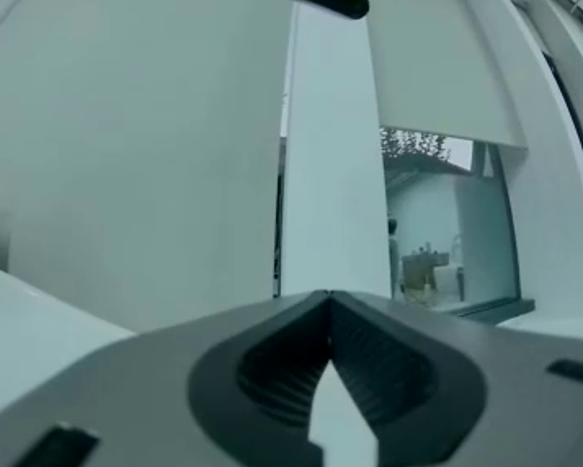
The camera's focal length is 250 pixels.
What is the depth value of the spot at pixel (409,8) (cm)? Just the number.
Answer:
73.8
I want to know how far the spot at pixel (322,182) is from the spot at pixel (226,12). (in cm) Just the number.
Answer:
78.7
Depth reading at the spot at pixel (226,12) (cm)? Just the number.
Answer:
67.2
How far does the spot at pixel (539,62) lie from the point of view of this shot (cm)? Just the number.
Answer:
55.1
